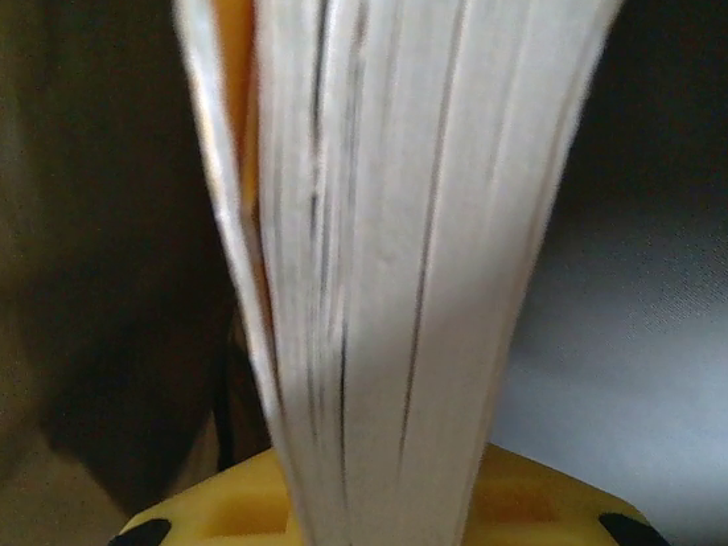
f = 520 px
pixel (575, 501) camera depth (cm) ... 6
pixel (440, 237) vs pixel (515, 510) nearer ... pixel (440, 237)
distant one of pixel (525, 509), pixel (239, 151) ... pixel (525, 509)
pixel (440, 237) distance from pixel (587, 493) (cm) ... 4
pixel (239, 151)–pixel (489, 469) distance (cm) ... 6
pixel (587, 493) observed depth (cm) ... 7
pixel (489, 469) distance from lens (cm) ... 7
